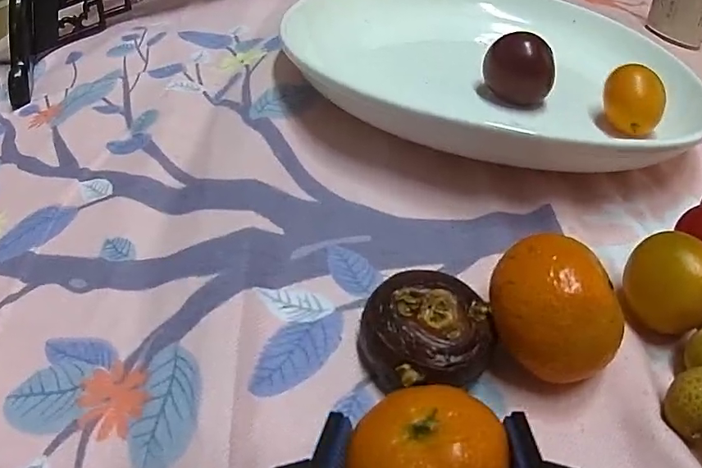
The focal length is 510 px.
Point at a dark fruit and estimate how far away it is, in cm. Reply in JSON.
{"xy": [426, 328], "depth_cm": 13.9}
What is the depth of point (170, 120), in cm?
22.9
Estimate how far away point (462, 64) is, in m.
0.292
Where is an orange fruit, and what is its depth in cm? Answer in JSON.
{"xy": [426, 455], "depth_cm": 10.1}
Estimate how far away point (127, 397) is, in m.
0.131
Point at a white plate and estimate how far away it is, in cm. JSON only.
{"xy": [394, 51], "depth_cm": 29.2}
